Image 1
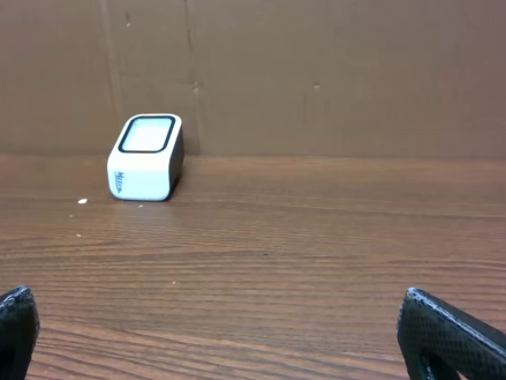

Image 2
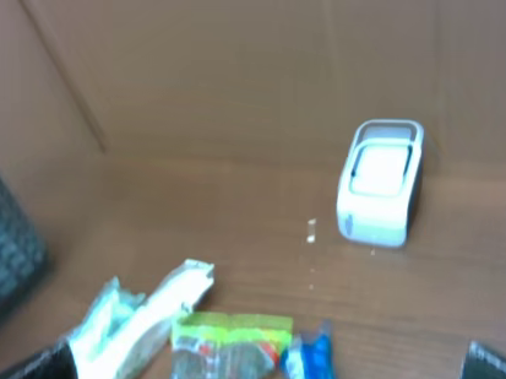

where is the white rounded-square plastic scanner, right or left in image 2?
right
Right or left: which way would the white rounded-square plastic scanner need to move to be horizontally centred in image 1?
right
